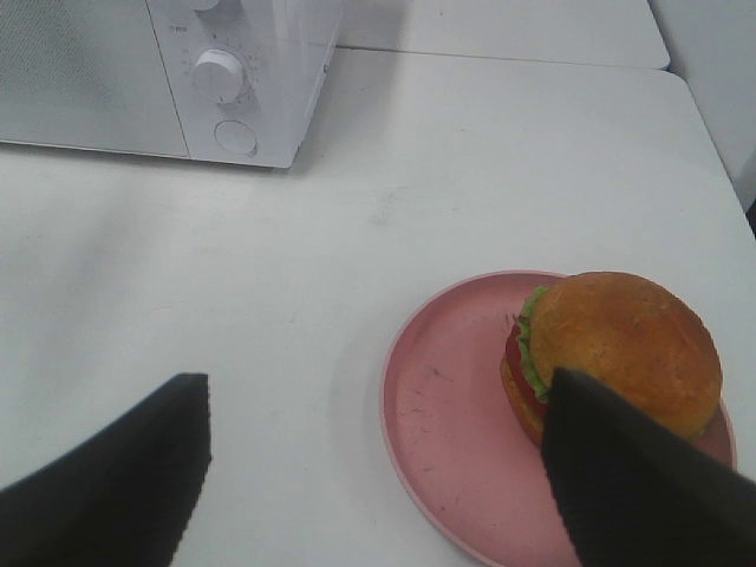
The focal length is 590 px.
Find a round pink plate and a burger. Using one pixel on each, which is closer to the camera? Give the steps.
Round pink plate: at (449, 414), depth ≈ 38.4 cm
Burger: at (620, 347), depth ≈ 30.6 cm
Comparison: 30.6 < 38.4
Answer: burger
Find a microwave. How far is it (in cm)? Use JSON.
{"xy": [178, 71], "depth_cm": 46.6}
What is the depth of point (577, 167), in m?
0.563
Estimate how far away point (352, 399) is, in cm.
39.5
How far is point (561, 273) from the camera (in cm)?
47.4
